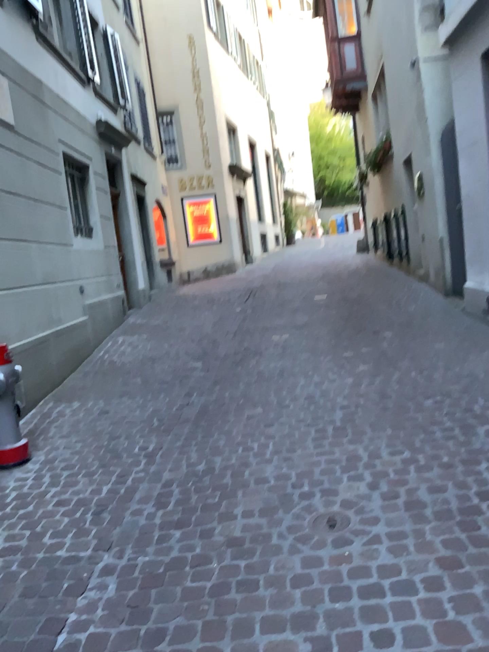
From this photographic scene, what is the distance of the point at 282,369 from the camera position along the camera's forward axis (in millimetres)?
4449

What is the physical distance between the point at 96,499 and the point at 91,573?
0.61 m

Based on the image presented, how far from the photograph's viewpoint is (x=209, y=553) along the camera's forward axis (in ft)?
7.19

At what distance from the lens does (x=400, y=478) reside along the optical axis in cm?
245

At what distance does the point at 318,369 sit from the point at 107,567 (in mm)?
2433

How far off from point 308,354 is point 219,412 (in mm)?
1283

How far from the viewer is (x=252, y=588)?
1.94 m

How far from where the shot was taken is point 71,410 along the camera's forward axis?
4.17 m

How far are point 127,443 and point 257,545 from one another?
151cm

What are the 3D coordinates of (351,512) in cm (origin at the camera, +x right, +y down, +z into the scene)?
(45, 81, 228)

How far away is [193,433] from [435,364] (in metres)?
1.80

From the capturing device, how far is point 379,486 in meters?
2.43

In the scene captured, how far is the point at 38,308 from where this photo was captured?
4949 mm

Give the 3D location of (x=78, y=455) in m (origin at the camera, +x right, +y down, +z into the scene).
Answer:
(-1.01, 0.84, 3.34)

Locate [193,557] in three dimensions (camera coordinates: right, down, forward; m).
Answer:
(-0.20, 0.96, 2.18)

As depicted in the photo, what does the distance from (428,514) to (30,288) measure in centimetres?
391

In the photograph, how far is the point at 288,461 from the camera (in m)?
2.84

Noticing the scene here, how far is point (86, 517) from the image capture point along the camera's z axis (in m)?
2.63
